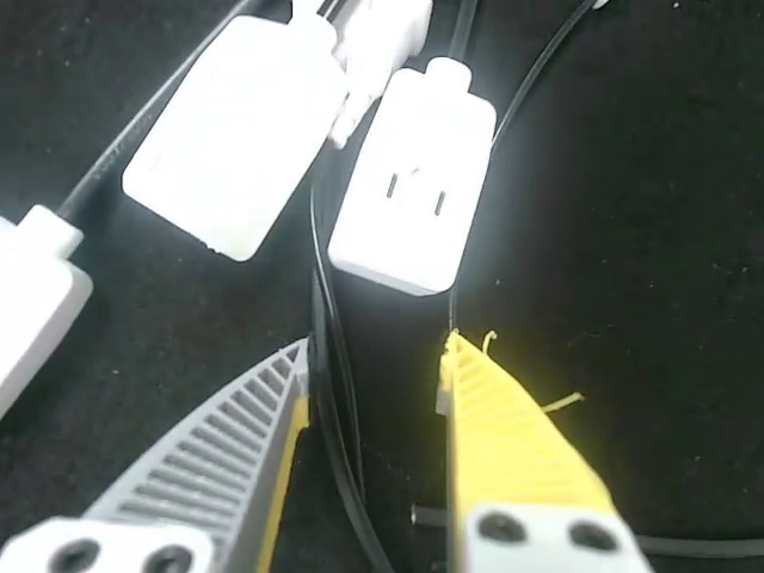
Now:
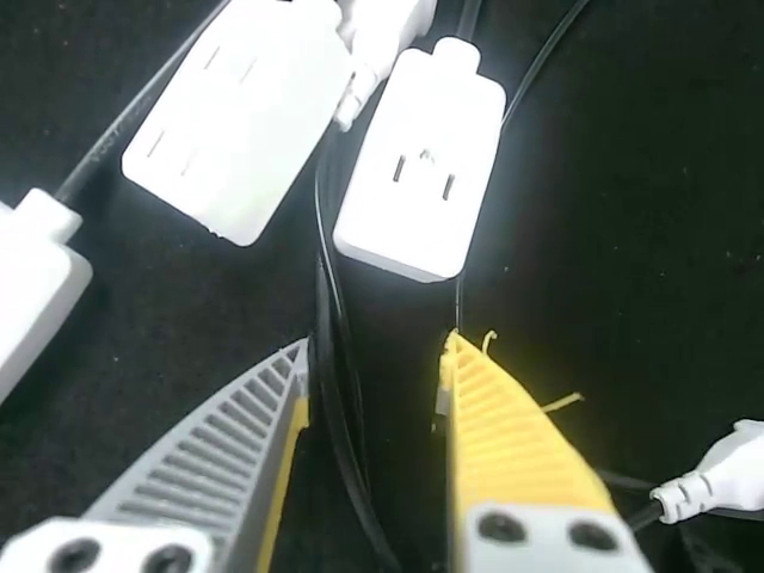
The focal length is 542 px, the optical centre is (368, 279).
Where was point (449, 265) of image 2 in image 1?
[440, 279]
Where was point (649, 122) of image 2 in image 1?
[638, 138]
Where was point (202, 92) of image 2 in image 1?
[200, 112]
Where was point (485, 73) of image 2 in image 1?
[476, 91]
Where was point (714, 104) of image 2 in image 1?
[702, 120]
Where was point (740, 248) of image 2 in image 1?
[728, 261]
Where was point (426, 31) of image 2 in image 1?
[419, 51]
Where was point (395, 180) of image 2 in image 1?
[388, 196]
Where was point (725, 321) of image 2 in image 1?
[714, 333]
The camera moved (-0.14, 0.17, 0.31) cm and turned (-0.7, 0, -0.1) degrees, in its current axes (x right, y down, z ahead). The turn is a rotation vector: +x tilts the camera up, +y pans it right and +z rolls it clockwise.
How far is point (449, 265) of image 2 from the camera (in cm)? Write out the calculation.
In image 1: (440, 279)
Lens distortion: small
Without the rotation = (440, 279) rotated by (0.7, 0, 0.1) degrees = (440, 273)
Parallax in x = 440 - 449 = -9 px, too small to triangulate
Estimated depth ~ 12.5 cm
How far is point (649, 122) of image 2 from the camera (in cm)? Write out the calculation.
In image 1: (638, 138)
Lens distortion: small
Without the rotation = (638, 138) rotated by (0.7, 0, 0.1) degrees = (639, 131)
Parallax in x = 639 - 649 = -10 px
Pixels from centre = 639 - 368 = 271 px
Depth = (focal length * move right - pixels from centre * move ahead) / parallax = (542 * (-0.14) - 271 * 0.31) / (-10) = (-75.88 - 84.01) / (-10) = -159.89 / (-10) = 16.0 cm
